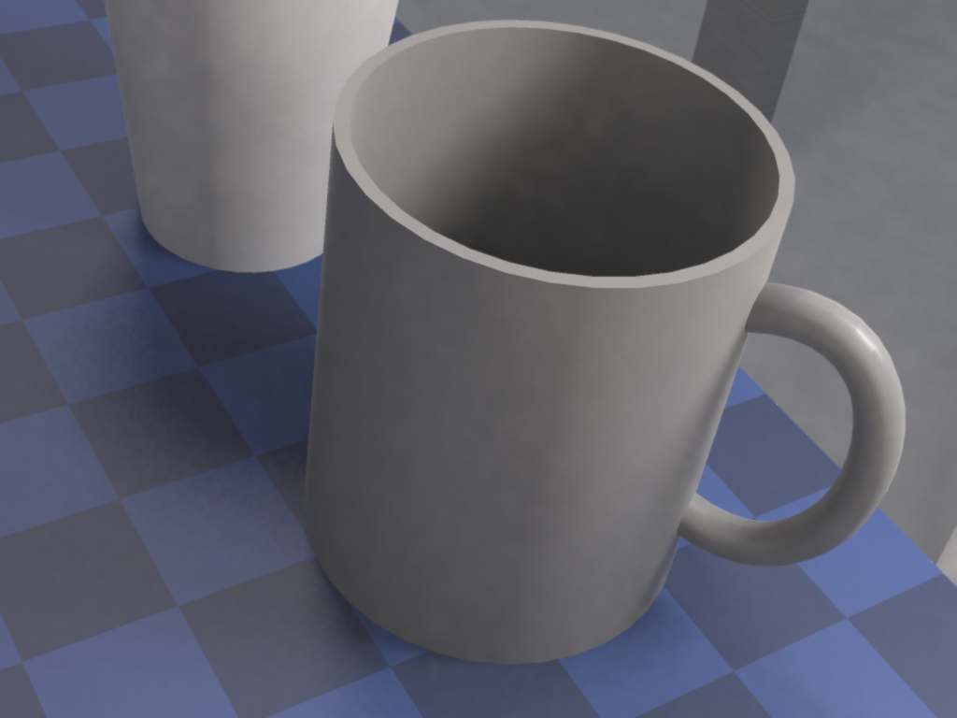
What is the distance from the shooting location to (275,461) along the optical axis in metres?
0.360

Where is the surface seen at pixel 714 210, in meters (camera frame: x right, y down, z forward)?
(0.051, -0.032, 0.320)

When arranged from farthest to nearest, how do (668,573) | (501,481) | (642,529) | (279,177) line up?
(279,177) > (668,573) > (642,529) > (501,481)

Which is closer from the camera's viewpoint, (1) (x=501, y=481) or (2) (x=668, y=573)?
(1) (x=501, y=481)

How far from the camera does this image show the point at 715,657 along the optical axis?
33.3cm

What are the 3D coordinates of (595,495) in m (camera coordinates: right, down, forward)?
(0.023, 0.027, 0.290)

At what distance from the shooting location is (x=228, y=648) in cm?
31.8

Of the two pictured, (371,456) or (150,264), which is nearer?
(371,456)

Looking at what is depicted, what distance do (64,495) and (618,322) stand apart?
0.152 metres

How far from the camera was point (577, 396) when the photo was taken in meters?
0.270

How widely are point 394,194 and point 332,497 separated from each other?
2.69 inches

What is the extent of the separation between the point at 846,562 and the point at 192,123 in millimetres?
195

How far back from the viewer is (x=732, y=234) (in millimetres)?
314

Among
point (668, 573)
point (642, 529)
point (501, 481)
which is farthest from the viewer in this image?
point (668, 573)

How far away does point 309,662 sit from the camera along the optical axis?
0.318m

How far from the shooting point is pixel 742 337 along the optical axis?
289 millimetres

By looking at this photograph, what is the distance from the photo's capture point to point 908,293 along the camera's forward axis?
195.1 centimetres

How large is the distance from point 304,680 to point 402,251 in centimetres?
10.4

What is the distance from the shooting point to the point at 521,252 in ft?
1.172

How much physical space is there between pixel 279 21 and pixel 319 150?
0.149 feet

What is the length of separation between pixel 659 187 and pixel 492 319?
8.7 centimetres

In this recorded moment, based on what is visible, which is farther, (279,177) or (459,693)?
(279,177)

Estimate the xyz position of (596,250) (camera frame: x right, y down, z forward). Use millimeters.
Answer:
(28, -26, 351)
